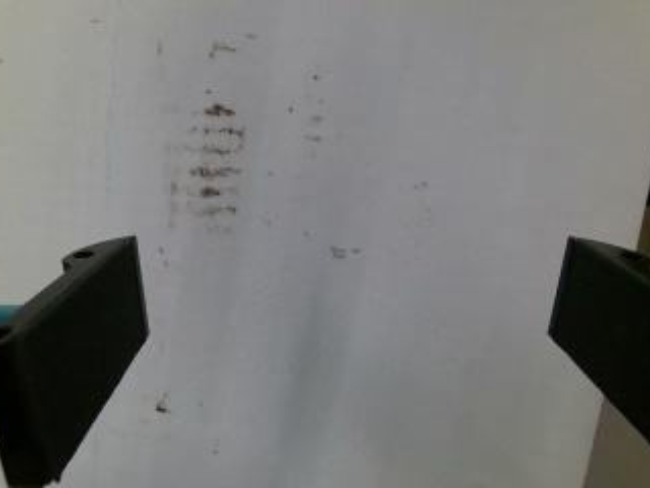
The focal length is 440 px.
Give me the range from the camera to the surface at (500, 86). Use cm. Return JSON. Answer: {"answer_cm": 24.1}
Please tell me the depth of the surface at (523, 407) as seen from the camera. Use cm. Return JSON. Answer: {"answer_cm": 26.2}
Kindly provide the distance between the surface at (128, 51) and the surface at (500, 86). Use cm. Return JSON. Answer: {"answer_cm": 20.6}
